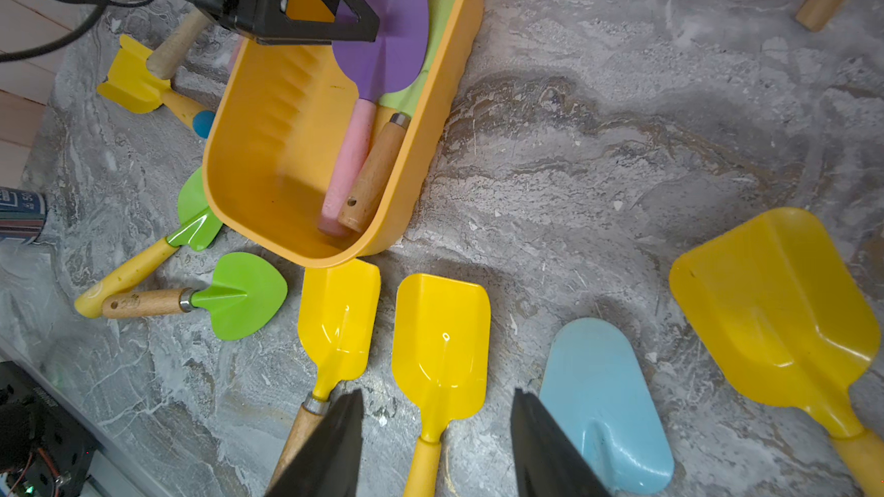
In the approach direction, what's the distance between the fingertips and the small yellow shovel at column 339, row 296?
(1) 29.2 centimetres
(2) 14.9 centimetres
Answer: 2
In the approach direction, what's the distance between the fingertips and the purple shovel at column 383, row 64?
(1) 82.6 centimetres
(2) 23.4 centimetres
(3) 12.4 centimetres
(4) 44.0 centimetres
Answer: 2
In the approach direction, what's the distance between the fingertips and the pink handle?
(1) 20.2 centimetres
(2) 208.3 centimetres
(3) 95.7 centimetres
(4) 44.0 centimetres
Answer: 1
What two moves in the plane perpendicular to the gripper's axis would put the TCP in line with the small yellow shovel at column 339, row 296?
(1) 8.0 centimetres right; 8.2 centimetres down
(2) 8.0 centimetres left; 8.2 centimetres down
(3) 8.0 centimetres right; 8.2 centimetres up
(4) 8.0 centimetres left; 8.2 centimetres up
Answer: 2
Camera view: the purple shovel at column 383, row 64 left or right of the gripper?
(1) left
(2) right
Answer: 1
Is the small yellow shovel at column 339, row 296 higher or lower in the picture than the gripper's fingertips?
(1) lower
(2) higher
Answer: 2
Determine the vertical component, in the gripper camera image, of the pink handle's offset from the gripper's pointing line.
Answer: 0.9 centimetres up
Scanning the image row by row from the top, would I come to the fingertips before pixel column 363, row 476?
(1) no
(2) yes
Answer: 2
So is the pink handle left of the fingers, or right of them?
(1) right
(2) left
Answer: 2
